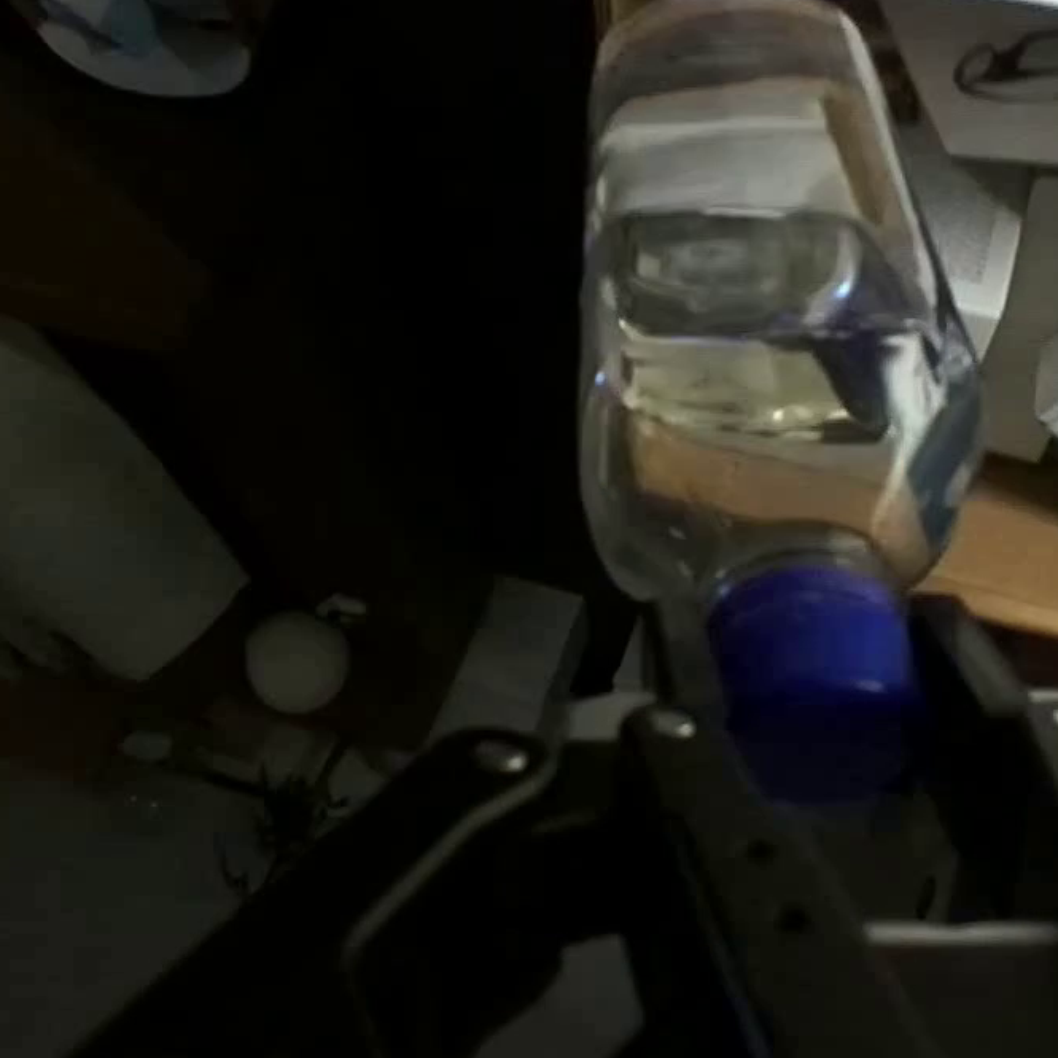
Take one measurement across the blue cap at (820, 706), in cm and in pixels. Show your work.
Physical span: about 3.3 cm
Endpoints: (797, 565), (836, 801)
Span in pixels = sqrt((836 - 797)^2 + (801 - 565)^2) = 239 px
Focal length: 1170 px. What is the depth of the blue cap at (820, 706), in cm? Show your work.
Distance = focal length * physical span / span in pixels = 1170 * 3.3 / 239 = 16.2 cm
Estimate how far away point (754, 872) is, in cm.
9.6
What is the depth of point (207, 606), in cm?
294.6
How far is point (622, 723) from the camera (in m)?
0.131
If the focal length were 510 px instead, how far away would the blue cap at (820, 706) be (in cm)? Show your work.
Distance = focal length * physical span / span in pixels = 510 * 3.3 / 239 = 7.0 cm
